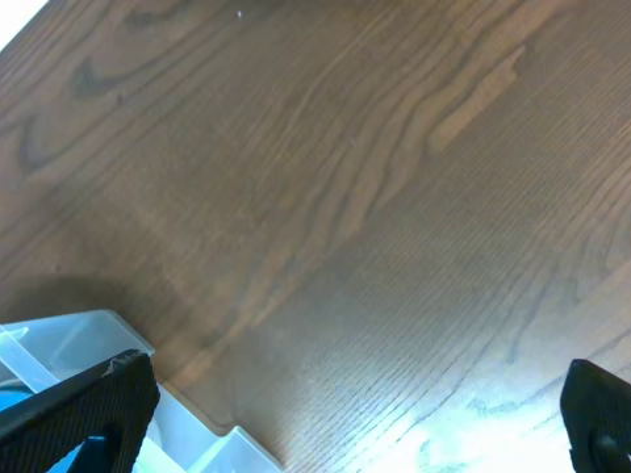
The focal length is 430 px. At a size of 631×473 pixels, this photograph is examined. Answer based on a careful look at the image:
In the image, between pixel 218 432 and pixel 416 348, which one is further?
pixel 218 432

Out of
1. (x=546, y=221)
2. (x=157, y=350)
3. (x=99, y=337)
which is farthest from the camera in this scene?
(x=157, y=350)

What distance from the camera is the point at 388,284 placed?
376 millimetres

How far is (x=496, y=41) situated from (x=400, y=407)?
1.095 feet

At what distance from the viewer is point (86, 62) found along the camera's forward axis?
416 mm

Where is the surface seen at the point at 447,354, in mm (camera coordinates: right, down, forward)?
(118, 105, 370)

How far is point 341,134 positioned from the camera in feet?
1.241

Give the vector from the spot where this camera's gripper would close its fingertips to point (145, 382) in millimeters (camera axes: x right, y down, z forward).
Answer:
(-47, -1, 7)

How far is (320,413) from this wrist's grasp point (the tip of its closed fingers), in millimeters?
322

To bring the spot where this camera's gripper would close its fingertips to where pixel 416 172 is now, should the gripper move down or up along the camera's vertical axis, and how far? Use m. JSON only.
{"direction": "up", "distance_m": 0.090}

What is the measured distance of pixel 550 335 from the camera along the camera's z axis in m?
0.355

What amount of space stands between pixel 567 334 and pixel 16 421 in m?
0.392

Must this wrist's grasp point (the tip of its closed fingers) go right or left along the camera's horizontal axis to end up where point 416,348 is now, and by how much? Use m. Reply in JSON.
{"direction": "right", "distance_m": 0.082}

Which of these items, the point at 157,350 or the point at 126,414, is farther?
the point at 157,350

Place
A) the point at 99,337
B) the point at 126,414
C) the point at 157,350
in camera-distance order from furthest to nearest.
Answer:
the point at 157,350 → the point at 99,337 → the point at 126,414

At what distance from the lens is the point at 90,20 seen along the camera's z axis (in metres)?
0.414

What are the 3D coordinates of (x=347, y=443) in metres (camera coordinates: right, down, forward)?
(0.030, 0.189, 0.387)

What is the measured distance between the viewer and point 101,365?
0.302 feet

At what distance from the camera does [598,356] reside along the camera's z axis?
350 millimetres

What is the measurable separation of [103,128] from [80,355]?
20.6 cm

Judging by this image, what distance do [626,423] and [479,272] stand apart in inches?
12.19

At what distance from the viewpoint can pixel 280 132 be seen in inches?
15.24

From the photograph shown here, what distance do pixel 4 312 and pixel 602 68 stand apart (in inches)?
23.41

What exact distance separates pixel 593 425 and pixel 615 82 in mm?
371

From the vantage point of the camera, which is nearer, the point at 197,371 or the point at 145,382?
the point at 145,382

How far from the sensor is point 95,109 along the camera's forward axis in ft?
1.364

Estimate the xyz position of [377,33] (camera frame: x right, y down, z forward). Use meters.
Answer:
(0.055, -0.179, 0.370)
